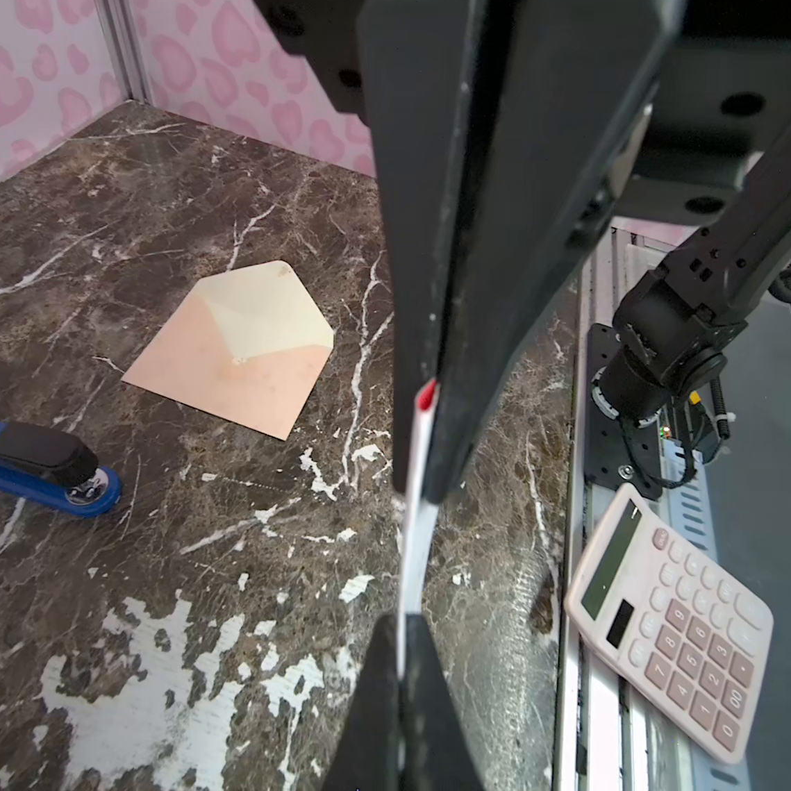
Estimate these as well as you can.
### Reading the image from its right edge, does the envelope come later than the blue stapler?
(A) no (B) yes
A

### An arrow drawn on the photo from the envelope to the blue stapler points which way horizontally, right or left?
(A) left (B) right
A

